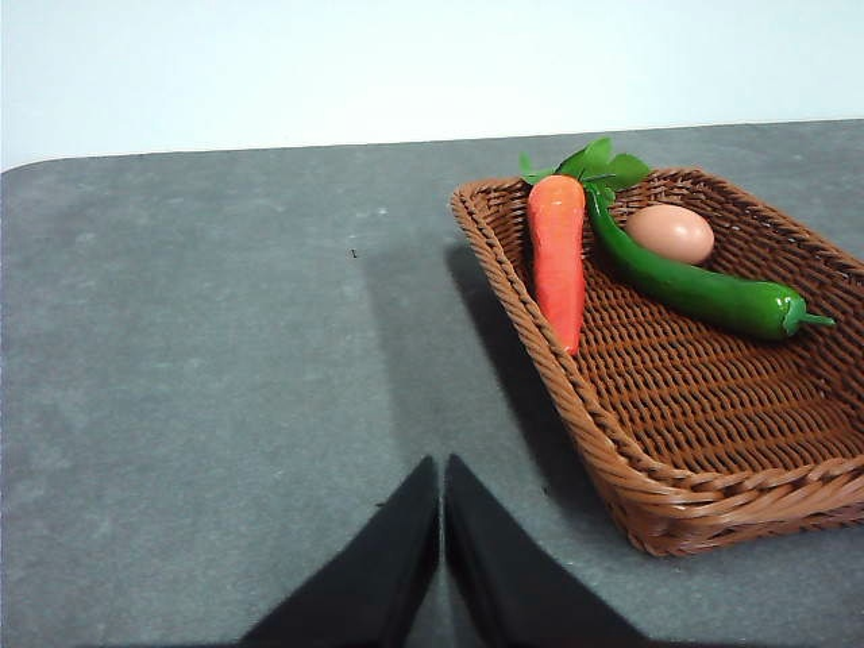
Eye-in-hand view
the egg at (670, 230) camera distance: 0.404 m.
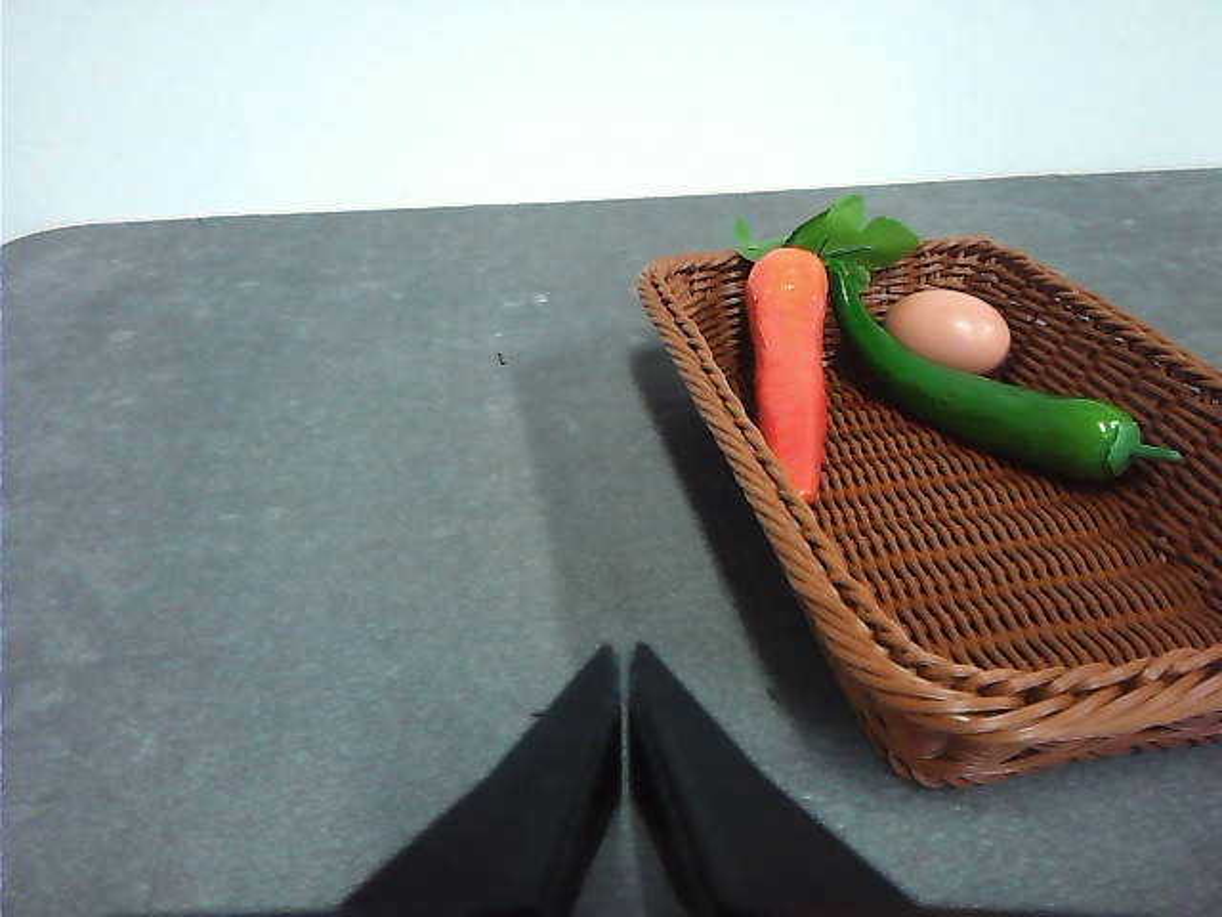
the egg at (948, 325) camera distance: 0.403 m.
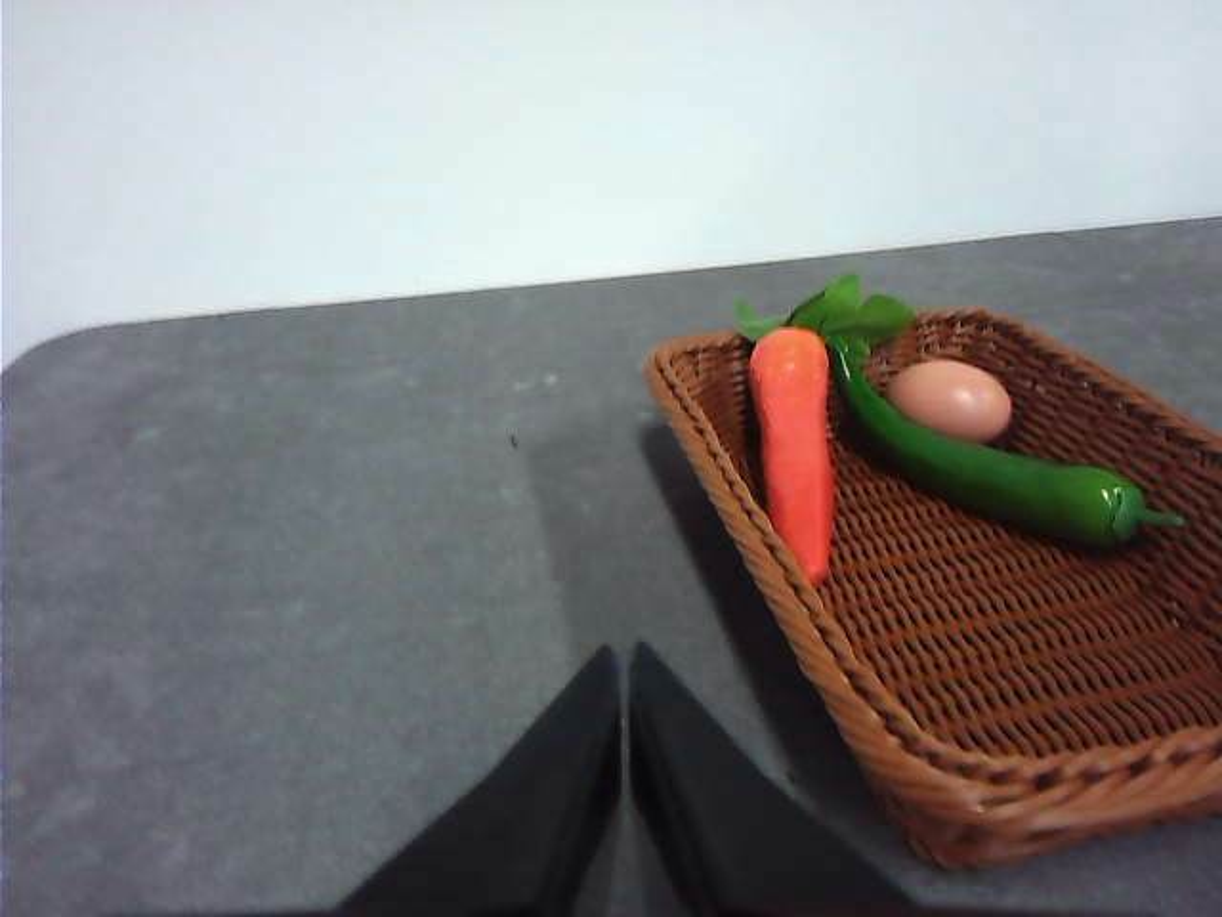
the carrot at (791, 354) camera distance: 0.401 m.
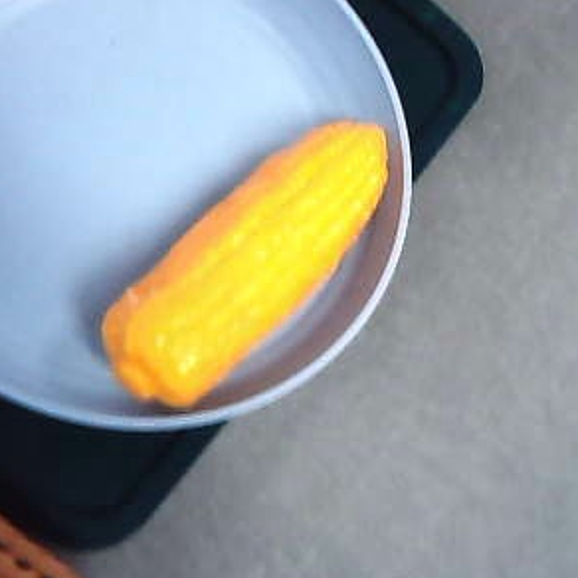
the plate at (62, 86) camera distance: 0.353 m.
